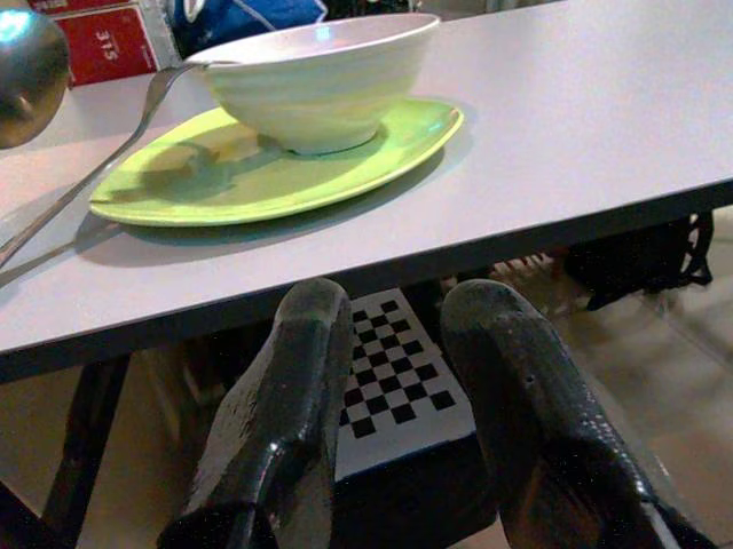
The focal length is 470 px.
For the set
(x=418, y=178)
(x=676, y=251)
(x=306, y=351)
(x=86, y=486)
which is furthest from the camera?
(x=676, y=251)

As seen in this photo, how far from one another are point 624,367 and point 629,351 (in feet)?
0.15

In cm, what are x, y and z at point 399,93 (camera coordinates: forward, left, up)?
(27.0, -2.2, 10.3)

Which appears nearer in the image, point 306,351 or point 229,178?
point 306,351

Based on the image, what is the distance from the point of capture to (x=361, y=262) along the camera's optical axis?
0.638 ft

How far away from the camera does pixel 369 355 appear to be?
75.2 centimetres

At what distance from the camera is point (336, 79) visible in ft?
0.77

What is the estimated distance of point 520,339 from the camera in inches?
2.78

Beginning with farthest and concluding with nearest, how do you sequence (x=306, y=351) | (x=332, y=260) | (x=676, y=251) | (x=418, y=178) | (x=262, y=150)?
(x=676, y=251) > (x=262, y=150) > (x=418, y=178) > (x=332, y=260) > (x=306, y=351)

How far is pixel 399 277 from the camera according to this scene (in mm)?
201

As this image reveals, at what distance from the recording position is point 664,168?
22.2 cm

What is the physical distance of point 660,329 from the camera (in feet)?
3.21

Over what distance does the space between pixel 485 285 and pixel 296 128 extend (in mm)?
202

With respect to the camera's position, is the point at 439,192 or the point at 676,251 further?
the point at 676,251

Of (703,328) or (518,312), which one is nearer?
(518,312)

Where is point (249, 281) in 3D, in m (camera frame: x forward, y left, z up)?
(0.194, 0.047, -0.005)

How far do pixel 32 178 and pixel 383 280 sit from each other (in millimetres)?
310

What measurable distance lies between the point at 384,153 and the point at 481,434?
21.2 centimetres

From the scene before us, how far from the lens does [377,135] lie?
0.30 meters

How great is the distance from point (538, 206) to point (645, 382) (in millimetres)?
854

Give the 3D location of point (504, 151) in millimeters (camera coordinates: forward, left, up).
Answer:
(260, -80, 67)

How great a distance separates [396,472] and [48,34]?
569 millimetres

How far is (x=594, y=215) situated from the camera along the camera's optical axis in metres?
0.20
